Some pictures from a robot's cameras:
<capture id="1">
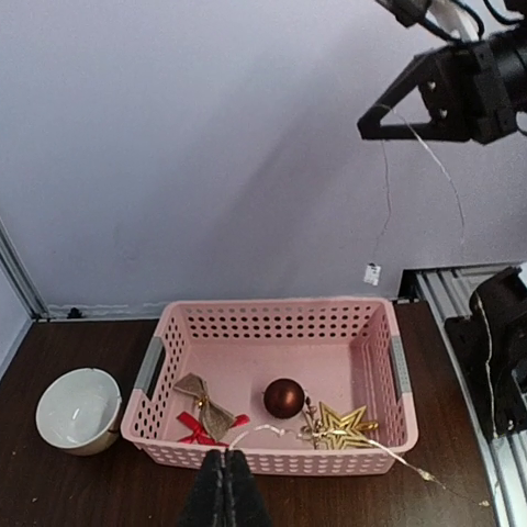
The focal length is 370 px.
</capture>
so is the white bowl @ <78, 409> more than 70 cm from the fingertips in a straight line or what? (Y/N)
N
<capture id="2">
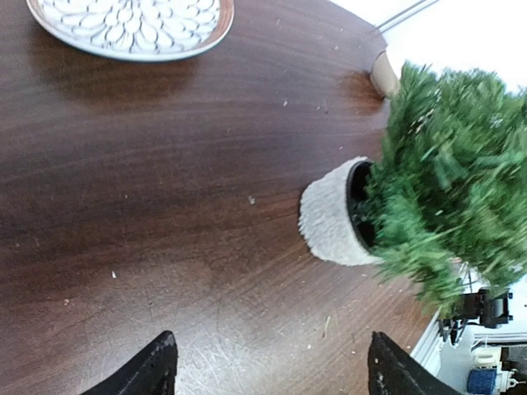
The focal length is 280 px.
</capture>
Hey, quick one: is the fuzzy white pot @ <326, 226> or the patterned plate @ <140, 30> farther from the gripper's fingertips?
the patterned plate
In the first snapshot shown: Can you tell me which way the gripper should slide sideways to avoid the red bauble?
left
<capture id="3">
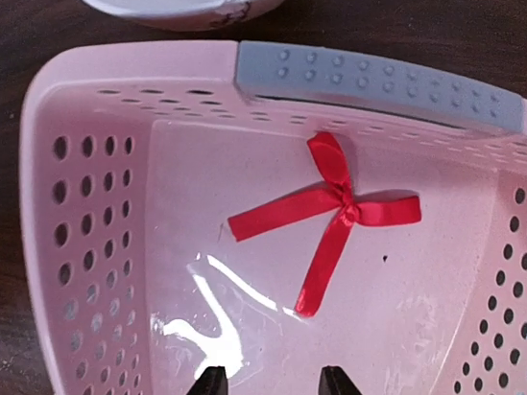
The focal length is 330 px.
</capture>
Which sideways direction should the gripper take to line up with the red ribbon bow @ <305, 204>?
right
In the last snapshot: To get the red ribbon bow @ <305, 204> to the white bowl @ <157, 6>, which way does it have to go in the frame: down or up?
up
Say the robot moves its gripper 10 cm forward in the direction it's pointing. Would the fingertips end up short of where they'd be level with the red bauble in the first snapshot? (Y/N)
Y
